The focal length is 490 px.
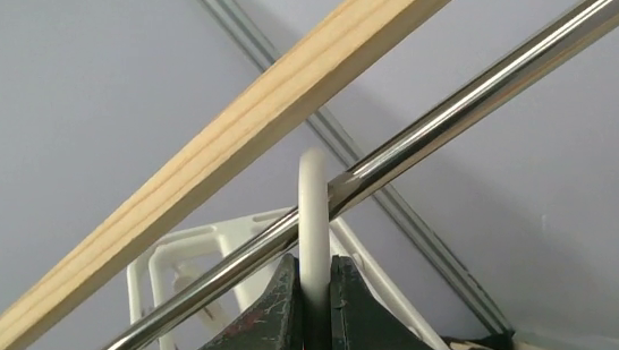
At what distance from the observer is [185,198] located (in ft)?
0.461

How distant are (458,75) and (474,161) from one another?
0.133 meters

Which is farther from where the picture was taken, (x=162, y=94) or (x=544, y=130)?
(x=162, y=94)

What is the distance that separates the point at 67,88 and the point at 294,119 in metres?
0.625

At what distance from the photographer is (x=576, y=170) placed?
19.68 inches

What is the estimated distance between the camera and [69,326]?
0.644 m

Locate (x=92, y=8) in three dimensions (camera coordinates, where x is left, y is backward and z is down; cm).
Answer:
(29.1, -68.3, -22.3)

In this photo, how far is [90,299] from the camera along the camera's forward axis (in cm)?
65.5

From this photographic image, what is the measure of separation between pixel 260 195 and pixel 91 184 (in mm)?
231

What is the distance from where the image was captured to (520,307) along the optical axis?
2.596ft

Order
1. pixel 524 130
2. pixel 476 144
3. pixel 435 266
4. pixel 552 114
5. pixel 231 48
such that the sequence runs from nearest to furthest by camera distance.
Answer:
pixel 552 114
pixel 524 130
pixel 476 144
pixel 231 48
pixel 435 266

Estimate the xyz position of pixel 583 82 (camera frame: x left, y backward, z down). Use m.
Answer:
(-0.242, -0.421, -0.082)

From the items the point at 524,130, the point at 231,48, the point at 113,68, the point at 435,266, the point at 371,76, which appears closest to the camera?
the point at 524,130

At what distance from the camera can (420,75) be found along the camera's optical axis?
0.567 meters

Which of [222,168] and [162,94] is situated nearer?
[222,168]

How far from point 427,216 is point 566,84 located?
39.4 centimetres

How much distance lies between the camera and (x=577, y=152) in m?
0.481

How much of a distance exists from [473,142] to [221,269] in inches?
19.32

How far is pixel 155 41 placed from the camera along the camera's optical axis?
70.9 centimetres

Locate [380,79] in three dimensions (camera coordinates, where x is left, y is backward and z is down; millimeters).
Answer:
(-91, -626, -121)

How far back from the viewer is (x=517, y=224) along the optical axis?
0.638 metres

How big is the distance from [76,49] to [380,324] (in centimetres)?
69.2

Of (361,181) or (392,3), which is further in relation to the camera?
(361,181)
